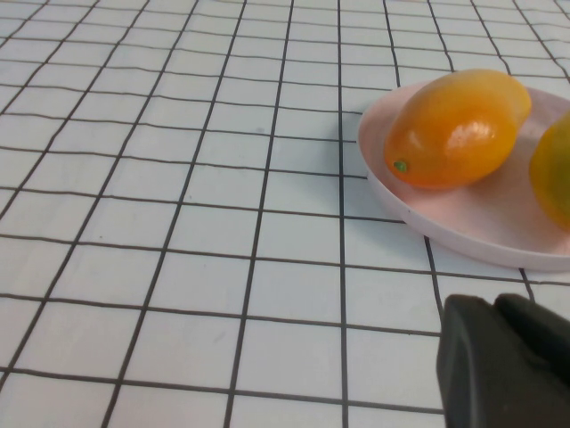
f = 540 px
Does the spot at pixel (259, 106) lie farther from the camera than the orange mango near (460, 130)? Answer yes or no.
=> yes
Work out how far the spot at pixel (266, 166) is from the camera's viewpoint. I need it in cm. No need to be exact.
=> 35 centimeters
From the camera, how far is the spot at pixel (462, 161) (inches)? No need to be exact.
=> 12 inches
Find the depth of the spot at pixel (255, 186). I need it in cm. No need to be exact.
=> 34 centimeters
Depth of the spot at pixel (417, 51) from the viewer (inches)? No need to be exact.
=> 19 inches
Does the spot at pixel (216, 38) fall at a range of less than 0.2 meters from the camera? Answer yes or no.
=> no
